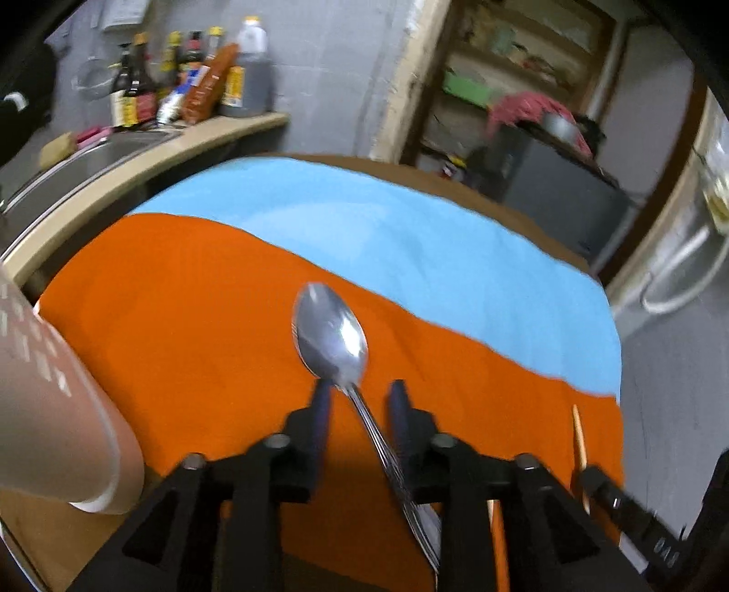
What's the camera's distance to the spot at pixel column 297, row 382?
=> 13.3 centimetres
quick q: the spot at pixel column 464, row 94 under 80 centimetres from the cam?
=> No
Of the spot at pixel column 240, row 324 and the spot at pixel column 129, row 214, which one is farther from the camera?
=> The spot at pixel column 129, row 214
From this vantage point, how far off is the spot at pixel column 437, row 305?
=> 18.5 centimetres
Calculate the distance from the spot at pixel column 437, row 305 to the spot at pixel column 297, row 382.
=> 10.5 centimetres
